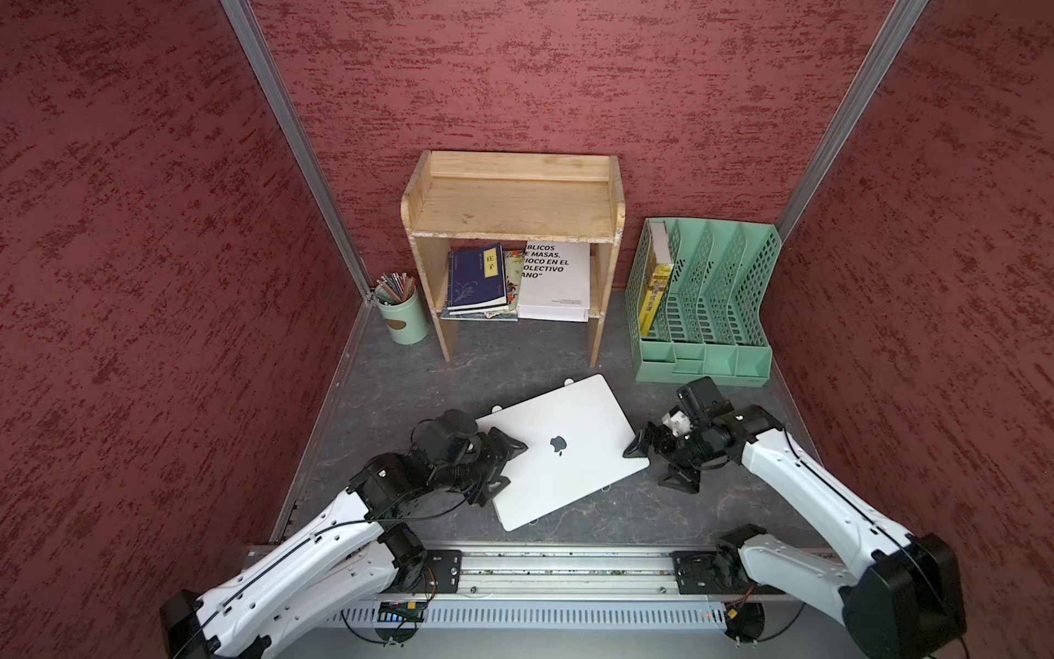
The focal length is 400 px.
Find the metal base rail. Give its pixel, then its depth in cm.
(440, 587), 73.7 cm
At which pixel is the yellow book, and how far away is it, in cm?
(648, 315), 104.8 cm
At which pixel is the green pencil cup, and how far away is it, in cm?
(411, 328), 106.6 cm
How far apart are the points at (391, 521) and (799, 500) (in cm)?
51.7
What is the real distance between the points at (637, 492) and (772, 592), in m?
0.28
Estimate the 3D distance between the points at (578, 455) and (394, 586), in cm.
37.8
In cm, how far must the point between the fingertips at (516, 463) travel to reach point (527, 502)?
7.5
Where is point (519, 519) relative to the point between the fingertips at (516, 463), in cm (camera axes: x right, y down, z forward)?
0.7, 9.6, -1.2
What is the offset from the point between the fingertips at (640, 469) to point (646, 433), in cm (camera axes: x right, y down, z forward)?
-0.4, -8.6, -5.5
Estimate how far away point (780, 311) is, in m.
1.10
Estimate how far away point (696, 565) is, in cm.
75.6
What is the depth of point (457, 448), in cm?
55.9
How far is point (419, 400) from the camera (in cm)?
99.3
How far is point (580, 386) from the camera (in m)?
0.86
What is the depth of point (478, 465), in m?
0.63
